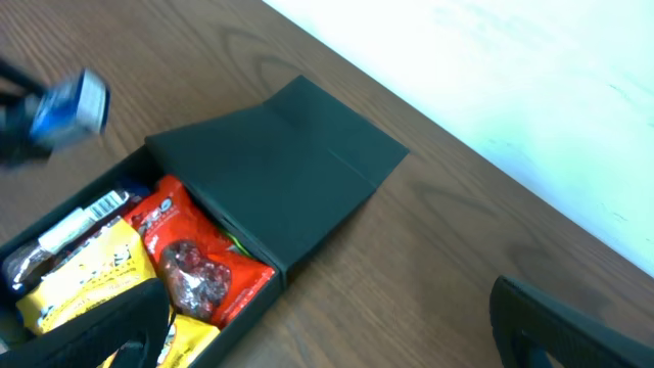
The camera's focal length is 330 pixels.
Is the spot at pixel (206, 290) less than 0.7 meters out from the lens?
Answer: Yes.
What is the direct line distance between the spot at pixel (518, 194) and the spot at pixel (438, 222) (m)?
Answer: 0.122 meters.
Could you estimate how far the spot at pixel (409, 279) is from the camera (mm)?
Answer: 373 millimeters.
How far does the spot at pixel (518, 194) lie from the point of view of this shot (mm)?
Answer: 434 millimeters.
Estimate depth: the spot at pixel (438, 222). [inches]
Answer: 16.1 inches.
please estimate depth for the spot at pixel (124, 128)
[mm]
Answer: 438 millimeters.
